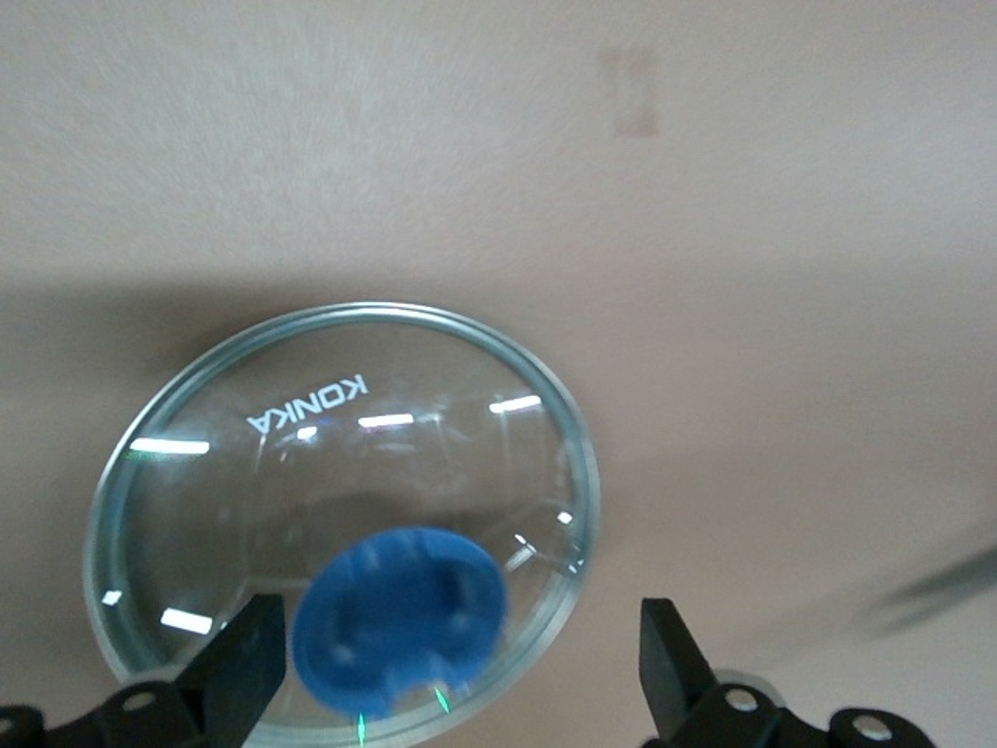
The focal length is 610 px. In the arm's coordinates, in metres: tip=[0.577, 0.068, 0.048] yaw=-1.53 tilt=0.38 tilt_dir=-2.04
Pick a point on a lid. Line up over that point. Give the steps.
Lid: at (376, 463)
Where the gripper would land: (453, 584)
Gap right in the picture ≈ -0.014 m
Gap up in the picture ≈ 0.022 m
Picture right, in the arm's axes = (cos(yaw), sin(yaw)) = (cos(-1.53), sin(-1.53)) = (0.041, -0.999)
Picture up, in the arm's axes = (-sin(yaw), cos(yaw)) = (0.999, 0.041)
Move = gap right × picture right + gap up × picture up = -0.014 × (0.041, -0.999) + 0.022 × (0.999, 0.041) = (0.021, 0.015) m
Goal = tip + move = (0.577, 0.068) + (0.021, 0.015) = (0.598, 0.083) m
Distance to move = √(0.021² + 0.015²) = 0.026 m
Lined up before moving (within 0.02 m)? 0.026 ≥ 0.02, so no
